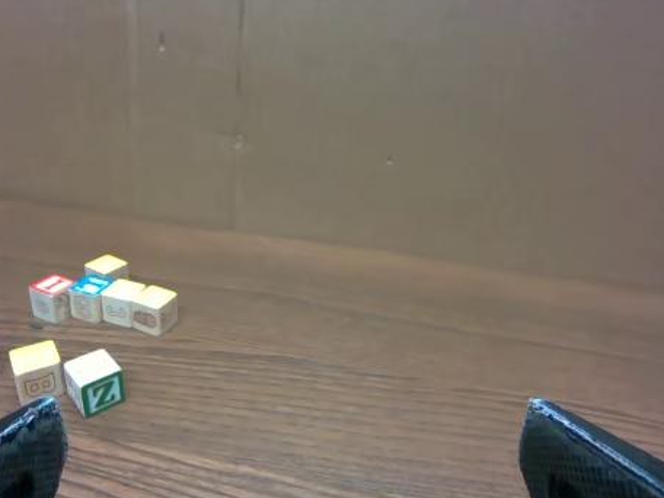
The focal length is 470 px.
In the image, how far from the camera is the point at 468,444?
0.344 meters

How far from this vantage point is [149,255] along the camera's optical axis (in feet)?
1.787

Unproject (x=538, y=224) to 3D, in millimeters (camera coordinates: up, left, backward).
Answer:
(30, -252, -605)

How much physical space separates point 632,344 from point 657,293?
160 mm

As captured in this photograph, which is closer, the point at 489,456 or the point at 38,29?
the point at 489,456

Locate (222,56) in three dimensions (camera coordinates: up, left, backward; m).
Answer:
(0.231, 0.132, -0.555)

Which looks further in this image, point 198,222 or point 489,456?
point 198,222

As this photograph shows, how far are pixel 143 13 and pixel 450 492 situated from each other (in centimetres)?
57.9

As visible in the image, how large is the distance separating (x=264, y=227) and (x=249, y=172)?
78mm

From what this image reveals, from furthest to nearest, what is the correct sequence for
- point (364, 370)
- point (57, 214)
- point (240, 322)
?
point (57, 214) → point (240, 322) → point (364, 370)

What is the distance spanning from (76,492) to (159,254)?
324 millimetres

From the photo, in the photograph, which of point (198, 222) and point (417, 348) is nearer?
point (417, 348)

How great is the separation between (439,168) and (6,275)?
501 millimetres

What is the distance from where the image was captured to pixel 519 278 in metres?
0.610

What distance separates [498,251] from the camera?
2.043 ft

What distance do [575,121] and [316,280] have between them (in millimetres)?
341

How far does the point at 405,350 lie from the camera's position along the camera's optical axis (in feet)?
1.444

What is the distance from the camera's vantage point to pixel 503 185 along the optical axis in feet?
1.932

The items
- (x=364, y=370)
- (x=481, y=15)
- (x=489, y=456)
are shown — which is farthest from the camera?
(x=481, y=15)

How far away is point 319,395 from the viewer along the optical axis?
36.9 cm

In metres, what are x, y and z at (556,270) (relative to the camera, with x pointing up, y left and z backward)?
(-0.027, -0.285, -0.627)

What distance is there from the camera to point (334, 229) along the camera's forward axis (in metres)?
0.630

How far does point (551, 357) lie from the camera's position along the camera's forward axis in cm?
46.0
